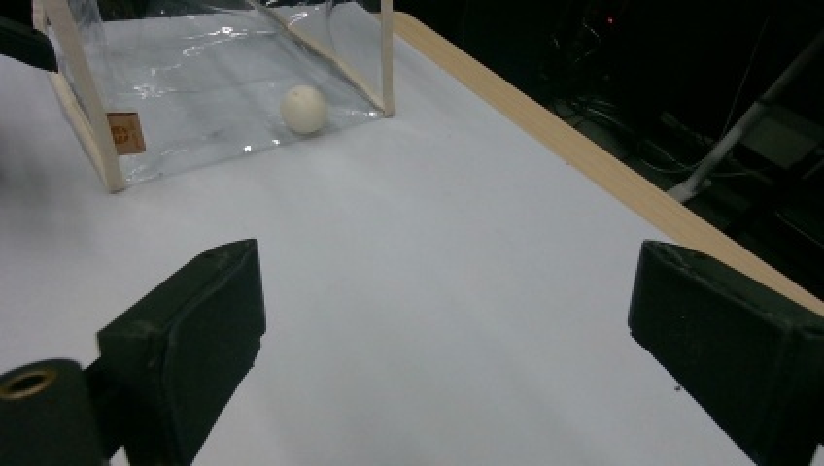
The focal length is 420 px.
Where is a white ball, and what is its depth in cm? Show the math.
Position in the image: (304, 111)
Endpoints: (280, 109), (327, 109)
Apparent span = 327 - 280 = 47 px
Real span ≈ 3.9 cm
Depth = focal length * real span / apparent span = 420 * 3.9 / 47 = 34.9 cm
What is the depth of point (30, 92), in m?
0.354
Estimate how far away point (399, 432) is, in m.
0.222
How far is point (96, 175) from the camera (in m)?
0.306
